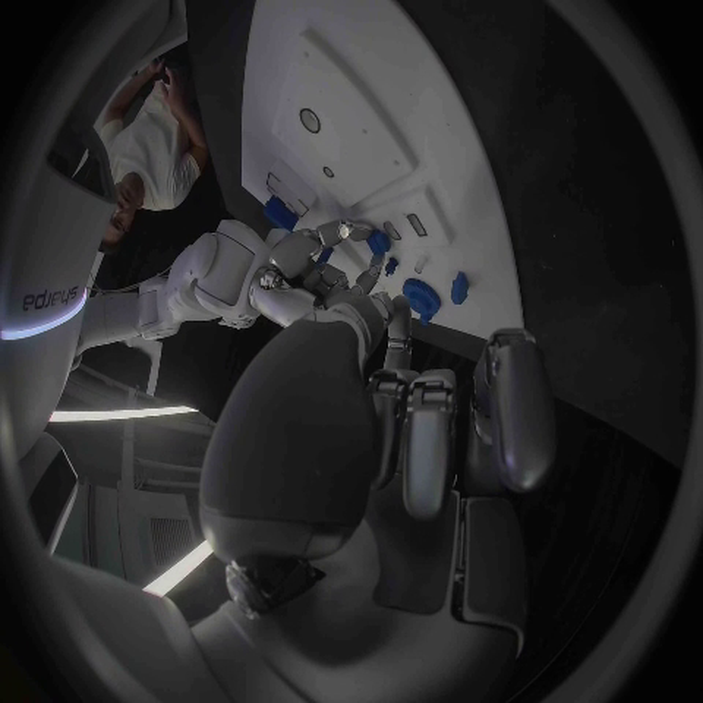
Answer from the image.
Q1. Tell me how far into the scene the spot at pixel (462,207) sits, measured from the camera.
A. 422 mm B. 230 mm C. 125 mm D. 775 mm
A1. C.

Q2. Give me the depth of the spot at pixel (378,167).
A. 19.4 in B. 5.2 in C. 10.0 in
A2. B.

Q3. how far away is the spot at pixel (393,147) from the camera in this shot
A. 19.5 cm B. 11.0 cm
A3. B.

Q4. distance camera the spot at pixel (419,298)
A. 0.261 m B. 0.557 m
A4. A.

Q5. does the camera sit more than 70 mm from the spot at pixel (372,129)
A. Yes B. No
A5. A.

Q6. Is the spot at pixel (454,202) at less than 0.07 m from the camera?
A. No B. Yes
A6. A.

